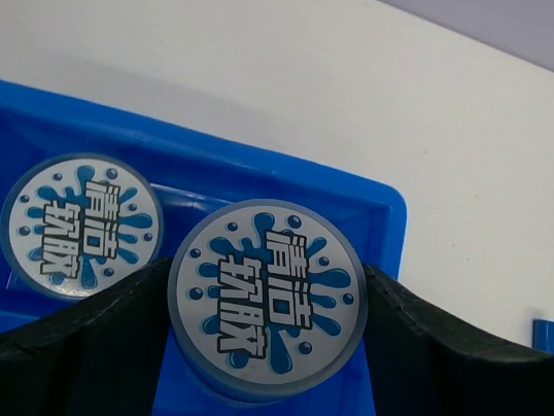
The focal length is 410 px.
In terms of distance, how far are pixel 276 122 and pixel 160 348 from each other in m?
0.18

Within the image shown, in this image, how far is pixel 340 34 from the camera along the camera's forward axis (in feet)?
0.98

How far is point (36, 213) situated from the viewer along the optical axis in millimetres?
165

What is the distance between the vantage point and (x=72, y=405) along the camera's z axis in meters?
0.08

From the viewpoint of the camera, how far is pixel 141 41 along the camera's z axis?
0.26 m

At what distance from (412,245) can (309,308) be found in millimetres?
189

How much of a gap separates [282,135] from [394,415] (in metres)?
0.21

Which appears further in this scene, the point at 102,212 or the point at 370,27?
the point at 370,27

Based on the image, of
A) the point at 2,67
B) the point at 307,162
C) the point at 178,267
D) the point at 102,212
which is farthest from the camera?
the point at 2,67

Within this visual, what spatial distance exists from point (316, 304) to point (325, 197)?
0.272 ft

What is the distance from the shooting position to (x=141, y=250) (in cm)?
17.4

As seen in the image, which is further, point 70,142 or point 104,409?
point 70,142

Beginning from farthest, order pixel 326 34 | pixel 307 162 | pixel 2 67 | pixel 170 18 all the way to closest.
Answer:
pixel 326 34 > pixel 170 18 > pixel 2 67 > pixel 307 162

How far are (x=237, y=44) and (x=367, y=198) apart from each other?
15.1cm

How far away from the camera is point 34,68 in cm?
24.3

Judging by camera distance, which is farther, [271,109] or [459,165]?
[459,165]

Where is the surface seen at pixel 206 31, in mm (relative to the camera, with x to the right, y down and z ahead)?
(-47, -117, 273)

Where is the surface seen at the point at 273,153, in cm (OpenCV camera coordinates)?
(-0.2, -2.5, 19.0)

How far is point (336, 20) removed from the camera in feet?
0.98

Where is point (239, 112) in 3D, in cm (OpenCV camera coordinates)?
(-2.5, -6.3, 27.1)

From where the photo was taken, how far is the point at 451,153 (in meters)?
0.31

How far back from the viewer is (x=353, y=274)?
130mm

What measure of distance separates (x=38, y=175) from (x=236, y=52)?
0.16 m
